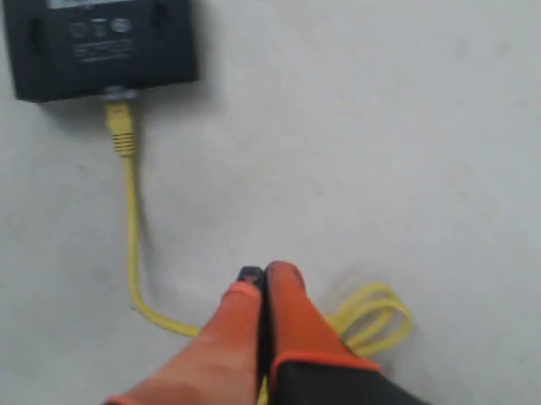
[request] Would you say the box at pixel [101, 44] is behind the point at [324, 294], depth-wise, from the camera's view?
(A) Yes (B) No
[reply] (B) No
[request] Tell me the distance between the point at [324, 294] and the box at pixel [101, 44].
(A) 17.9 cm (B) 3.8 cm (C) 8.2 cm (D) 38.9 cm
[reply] (A) 17.9 cm
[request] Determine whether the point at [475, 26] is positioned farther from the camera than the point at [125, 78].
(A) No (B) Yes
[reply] (B) Yes
